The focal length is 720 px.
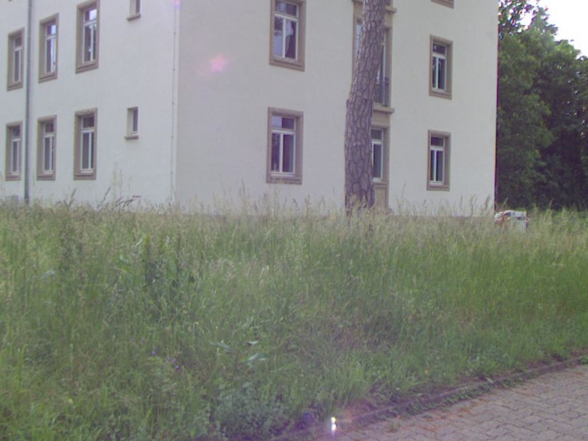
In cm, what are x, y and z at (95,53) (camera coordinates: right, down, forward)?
(-647, -522, 2273)

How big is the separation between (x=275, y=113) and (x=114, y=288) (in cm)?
1746

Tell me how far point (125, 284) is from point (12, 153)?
25.7m

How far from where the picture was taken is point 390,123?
26067 millimetres

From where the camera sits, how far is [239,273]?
6107mm

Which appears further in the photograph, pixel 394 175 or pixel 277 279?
pixel 394 175

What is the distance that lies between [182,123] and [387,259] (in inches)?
539

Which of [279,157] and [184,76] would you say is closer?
[184,76]

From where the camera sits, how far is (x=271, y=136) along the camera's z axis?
2199cm

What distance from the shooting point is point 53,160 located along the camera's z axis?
24.9m

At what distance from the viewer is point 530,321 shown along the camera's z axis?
704 cm

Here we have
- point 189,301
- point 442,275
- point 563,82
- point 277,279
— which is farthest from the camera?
point 563,82

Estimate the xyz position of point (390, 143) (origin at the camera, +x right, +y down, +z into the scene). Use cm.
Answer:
(344, -267, 2614)

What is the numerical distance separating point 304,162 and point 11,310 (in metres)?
18.5

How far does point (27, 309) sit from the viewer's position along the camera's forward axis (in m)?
4.94

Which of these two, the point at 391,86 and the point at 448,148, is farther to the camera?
the point at 448,148

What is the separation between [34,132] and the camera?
2612 cm

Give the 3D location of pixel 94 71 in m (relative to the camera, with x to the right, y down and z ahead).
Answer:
(-6.50, -4.66, 22.83)

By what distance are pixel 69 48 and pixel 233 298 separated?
66.4 feet

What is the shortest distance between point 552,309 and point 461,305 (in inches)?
56.8

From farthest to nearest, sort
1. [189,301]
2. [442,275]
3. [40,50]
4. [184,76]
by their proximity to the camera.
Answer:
[40,50]
[184,76]
[442,275]
[189,301]

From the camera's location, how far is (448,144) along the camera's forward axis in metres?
28.9

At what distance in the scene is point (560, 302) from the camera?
7.74m
